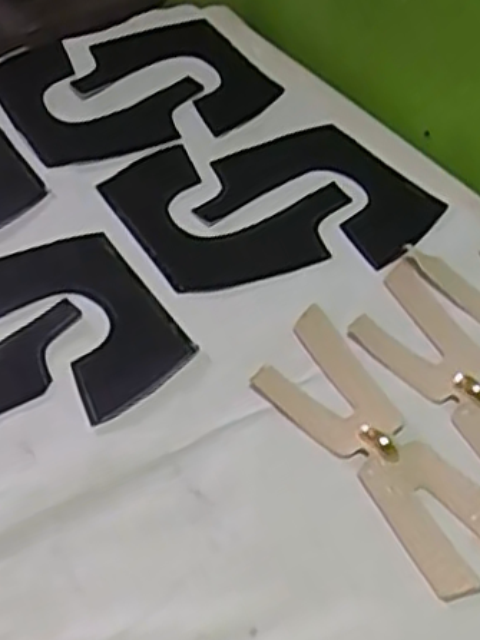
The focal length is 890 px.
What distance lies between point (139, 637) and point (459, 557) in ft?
0.634

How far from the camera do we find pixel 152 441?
1.974ft

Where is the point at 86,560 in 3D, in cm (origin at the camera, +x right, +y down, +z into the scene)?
(-9.2, 14.3, 54.1)

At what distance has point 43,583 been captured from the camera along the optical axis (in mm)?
530

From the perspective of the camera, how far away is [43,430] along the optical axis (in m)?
0.609

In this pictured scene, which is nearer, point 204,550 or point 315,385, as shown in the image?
point 204,550

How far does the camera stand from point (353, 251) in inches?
28.56

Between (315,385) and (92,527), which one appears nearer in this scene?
(92,527)

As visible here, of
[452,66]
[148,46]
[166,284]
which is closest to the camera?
[166,284]

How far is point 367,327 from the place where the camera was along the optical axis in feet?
2.208

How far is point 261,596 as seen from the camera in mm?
536

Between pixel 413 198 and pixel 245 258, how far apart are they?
0.508 feet

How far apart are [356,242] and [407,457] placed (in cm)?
20.2

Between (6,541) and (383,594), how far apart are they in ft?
0.736

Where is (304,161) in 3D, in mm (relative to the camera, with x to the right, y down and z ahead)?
(57, -141, 789)

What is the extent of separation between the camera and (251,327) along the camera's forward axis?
2.178 ft

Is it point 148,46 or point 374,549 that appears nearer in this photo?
point 374,549

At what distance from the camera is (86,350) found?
0.650m

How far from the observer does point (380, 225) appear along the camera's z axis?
0.739m

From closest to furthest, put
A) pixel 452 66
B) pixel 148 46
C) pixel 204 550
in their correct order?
pixel 204 550 → pixel 452 66 → pixel 148 46

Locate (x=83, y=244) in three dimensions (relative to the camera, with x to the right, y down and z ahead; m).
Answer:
(-0.128, -0.062, 0.719)

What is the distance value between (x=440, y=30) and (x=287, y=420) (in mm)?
392

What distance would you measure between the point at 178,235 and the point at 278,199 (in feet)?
0.311
